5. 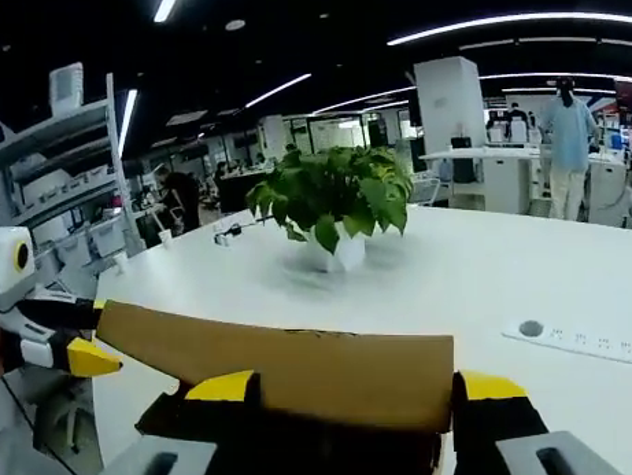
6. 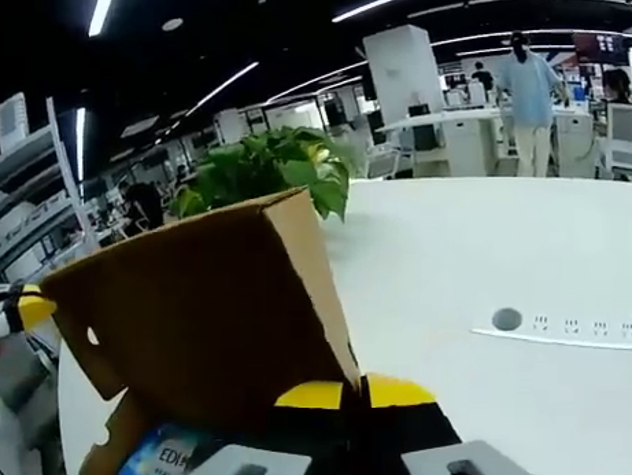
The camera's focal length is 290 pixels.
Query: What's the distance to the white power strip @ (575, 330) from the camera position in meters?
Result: 0.22 m
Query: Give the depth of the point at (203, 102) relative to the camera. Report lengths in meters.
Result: 5.31 m
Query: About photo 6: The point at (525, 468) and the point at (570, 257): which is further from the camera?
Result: the point at (570, 257)
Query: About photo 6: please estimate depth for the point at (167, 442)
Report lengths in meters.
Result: 0.23 m
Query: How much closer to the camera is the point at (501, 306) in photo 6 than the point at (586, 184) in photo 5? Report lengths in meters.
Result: 1.40 m
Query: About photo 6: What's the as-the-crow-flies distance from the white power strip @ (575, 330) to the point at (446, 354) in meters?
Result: 0.17 m
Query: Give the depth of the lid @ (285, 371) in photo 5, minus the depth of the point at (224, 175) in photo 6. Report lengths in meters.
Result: -0.35 m
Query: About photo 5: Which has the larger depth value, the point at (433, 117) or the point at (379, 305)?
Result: the point at (433, 117)
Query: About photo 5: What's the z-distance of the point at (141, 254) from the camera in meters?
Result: 1.38 m
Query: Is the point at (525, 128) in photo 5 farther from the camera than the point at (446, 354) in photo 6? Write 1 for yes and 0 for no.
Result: 1
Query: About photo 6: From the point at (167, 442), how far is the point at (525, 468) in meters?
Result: 0.36 m
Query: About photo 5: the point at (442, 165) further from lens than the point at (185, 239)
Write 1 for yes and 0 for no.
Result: 1
